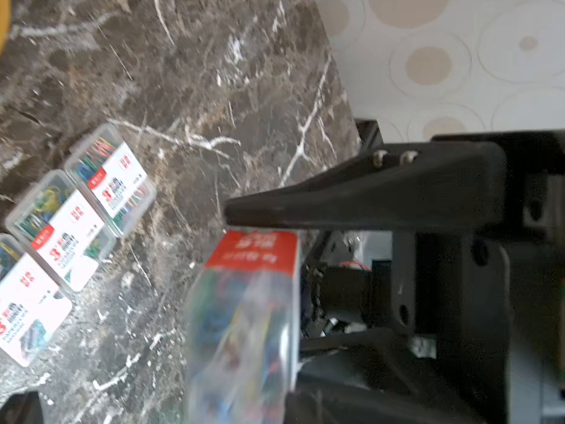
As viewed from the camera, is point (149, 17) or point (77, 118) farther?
point (149, 17)

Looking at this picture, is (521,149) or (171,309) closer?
(521,149)

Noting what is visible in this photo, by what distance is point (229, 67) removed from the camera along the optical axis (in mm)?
434

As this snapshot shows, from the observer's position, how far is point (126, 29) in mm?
315

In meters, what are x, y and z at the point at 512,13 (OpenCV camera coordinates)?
(0.275, -0.239, 0.610)

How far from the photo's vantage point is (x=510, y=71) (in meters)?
0.660

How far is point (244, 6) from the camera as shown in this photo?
17.92 inches

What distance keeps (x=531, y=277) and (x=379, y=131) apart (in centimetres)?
66.3

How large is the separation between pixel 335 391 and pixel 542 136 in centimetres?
9.4

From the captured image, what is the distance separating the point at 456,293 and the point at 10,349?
229 millimetres

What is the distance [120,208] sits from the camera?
0.934ft

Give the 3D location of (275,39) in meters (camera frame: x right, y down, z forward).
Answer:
(-0.011, -0.200, 0.509)

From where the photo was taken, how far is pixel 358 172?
6.51 inches

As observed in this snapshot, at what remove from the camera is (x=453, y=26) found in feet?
2.093

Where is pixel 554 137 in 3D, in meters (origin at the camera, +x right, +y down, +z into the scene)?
(0.069, -0.020, 0.136)

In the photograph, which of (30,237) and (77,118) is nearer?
(30,237)

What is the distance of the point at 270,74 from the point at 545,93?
1.268 feet

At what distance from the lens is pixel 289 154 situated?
53.5 centimetres

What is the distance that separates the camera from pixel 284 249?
12.2cm

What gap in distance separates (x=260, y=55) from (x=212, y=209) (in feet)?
0.618

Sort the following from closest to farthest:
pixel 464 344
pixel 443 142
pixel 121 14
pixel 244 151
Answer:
pixel 443 142
pixel 464 344
pixel 121 14
pixel 244 151

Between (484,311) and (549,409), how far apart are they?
0.087ft

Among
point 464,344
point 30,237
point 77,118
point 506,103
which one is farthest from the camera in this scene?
point 506,103
